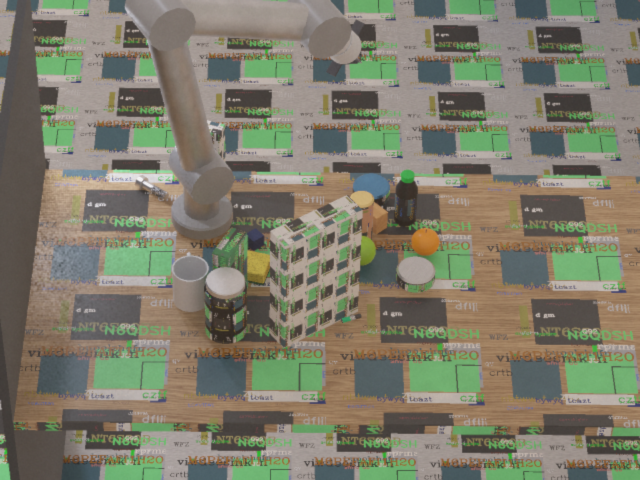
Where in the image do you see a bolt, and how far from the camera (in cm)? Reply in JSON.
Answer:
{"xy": [150, 187], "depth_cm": 486.8}

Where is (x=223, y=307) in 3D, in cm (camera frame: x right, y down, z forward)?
(-20.2, 14.1, 447.4)

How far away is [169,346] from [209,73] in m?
2.092

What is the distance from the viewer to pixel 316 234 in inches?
172.39

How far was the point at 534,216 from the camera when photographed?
4861 millimetres

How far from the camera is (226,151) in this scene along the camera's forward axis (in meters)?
6.262

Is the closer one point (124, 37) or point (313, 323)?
point (313, 323)

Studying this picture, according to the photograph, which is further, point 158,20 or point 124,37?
point 124,37

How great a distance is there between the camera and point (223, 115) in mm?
6376

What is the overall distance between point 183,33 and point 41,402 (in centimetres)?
81.7

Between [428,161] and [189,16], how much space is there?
79.43 inches

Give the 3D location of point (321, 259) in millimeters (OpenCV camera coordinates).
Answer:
(3, 40, 4441)

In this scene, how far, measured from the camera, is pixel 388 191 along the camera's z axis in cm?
486.3

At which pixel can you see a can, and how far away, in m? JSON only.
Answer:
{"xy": [415, 274], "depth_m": 4.672}

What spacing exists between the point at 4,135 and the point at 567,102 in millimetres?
2613

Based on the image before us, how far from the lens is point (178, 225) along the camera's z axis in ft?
15.681

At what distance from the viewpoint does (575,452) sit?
5.476 meters

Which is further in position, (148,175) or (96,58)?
(96,58)

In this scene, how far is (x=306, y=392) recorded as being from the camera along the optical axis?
446.8cm
